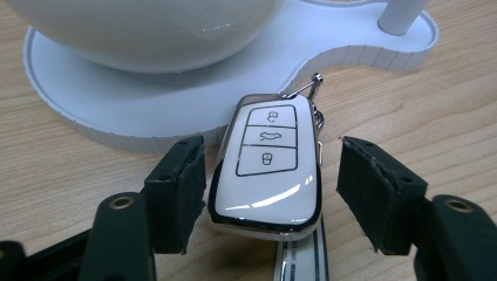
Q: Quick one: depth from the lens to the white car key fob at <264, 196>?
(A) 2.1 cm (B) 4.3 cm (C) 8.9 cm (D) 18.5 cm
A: C
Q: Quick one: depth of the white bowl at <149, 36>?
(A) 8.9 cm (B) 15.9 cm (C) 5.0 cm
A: A
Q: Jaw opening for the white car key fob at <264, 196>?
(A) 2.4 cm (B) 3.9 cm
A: B
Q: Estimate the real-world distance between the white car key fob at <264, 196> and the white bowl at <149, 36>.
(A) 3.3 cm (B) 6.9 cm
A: B
